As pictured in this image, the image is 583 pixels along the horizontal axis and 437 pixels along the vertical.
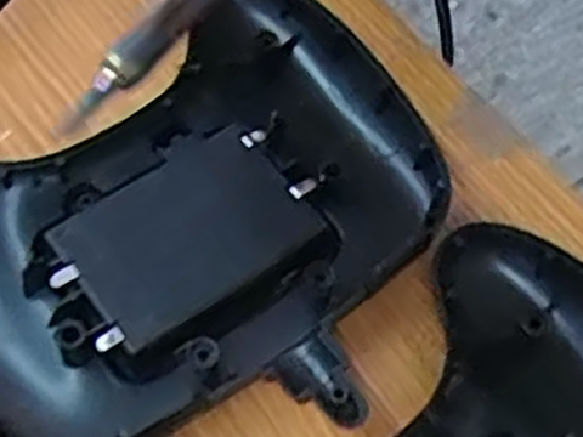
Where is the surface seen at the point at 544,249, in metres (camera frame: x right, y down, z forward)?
(0.053, 0.006, 0.206)

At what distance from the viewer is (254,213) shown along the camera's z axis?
212 mm

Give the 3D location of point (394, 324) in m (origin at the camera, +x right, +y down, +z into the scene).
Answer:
(0.023, 0.023, 0.216)

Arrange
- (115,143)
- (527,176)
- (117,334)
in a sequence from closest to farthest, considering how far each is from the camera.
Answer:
1. (117,334)
2. (115,143)
3. (527,176)

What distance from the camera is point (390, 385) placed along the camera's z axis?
207mm

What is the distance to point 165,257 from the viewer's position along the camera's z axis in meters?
0.205

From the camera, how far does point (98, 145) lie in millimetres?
214

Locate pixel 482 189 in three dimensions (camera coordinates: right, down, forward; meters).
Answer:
(0.046, -0.007, 0.236)

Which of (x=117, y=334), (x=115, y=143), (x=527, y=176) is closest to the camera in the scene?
(x=117, y=334)

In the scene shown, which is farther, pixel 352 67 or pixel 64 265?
pixel 352 67

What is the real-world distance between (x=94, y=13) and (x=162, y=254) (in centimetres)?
8.3

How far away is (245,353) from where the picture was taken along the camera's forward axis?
0.663 feet

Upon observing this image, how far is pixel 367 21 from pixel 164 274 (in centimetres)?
9.8

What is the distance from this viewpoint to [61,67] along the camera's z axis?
0.800 ft

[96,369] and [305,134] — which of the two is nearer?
[96,369]

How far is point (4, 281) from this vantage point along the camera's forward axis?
0.682 ft

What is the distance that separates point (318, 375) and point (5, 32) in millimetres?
124

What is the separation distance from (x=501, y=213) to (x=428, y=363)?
4.5 centimetres

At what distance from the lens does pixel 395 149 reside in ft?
0.759

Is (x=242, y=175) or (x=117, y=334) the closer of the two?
(x=117, y=334)

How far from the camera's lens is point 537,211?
233mm

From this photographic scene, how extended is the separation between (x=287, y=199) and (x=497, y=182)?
5.6 cm
